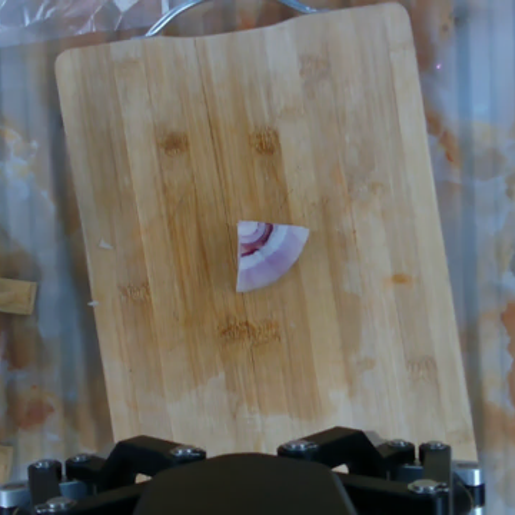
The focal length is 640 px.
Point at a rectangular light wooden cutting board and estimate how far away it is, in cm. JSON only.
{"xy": [256, 123], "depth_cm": 42.8}
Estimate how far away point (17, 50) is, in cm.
44.0
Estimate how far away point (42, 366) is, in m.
0.445
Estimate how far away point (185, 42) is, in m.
0.426
